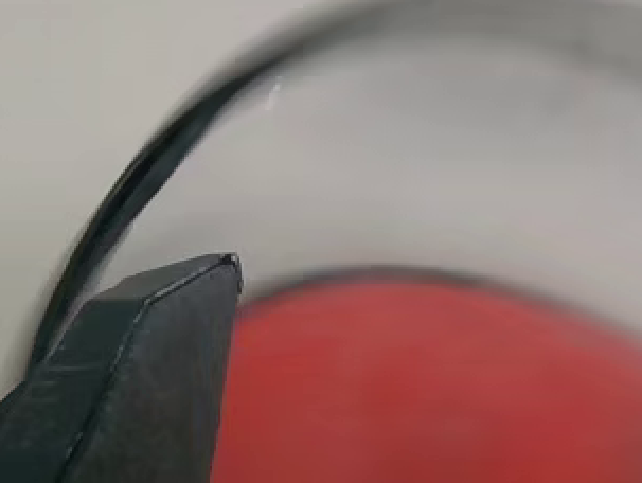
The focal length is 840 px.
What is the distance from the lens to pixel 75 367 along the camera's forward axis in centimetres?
7.3

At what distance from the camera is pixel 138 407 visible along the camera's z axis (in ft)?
0.243

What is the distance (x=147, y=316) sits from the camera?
3.13 inches

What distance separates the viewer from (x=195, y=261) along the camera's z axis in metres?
0.102

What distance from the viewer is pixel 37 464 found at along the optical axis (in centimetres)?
6.4

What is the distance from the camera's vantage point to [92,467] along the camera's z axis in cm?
6.6

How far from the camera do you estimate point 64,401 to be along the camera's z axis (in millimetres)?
70

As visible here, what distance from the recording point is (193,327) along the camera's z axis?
0.296ft
